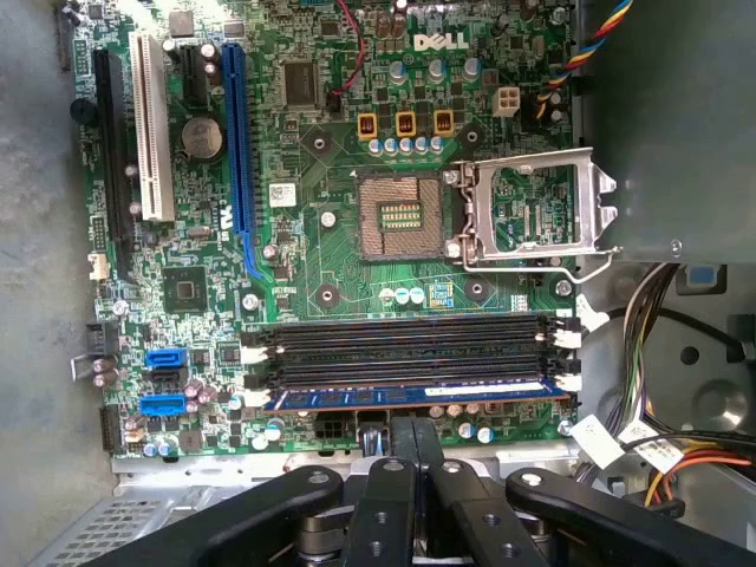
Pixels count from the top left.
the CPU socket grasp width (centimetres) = 4.1
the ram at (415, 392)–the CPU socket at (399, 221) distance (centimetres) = 8.3
